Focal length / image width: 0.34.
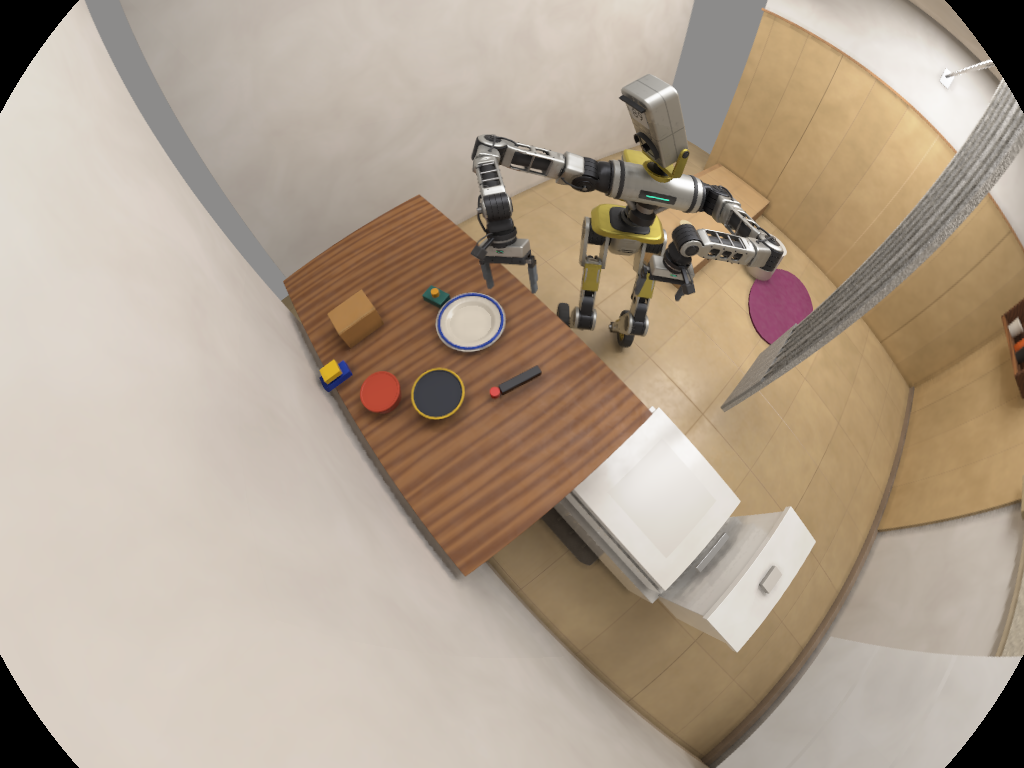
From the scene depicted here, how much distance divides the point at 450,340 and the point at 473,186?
63.14 inches

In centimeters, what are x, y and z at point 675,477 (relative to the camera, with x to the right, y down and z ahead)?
(60.1, 34.3, 115.5)

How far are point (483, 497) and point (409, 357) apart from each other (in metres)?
0.478

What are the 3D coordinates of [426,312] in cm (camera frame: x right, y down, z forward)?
(-28.1, -23.5, 110.6)

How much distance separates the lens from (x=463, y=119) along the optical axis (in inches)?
62.98

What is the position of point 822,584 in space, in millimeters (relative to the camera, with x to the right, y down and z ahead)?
(1978, 1277, 1323)

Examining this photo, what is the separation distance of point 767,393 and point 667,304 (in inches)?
34.79

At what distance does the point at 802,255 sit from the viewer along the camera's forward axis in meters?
2.318

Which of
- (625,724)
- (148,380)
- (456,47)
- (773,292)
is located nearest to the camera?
(148,380)

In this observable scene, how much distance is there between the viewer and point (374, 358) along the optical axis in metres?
1.045

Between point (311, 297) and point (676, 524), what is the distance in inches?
62.55

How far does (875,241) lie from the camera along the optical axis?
5.207 feet

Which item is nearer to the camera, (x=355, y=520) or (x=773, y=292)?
(x=355, y=520)

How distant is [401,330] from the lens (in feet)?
3.549

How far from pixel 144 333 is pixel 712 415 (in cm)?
220.3

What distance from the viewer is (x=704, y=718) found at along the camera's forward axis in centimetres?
108.6

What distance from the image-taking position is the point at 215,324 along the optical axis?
44.8 centimetres

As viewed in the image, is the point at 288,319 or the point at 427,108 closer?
the point at 288,319

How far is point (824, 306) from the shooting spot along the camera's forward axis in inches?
41.52

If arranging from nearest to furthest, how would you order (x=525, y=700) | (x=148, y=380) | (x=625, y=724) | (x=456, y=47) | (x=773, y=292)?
(x=148, y=380), (x=525, y=700), (x=625, y=724), (x=456, y=47), (x=773, y=292)

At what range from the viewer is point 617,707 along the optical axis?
0.953m

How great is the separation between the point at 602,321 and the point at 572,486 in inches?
52.03
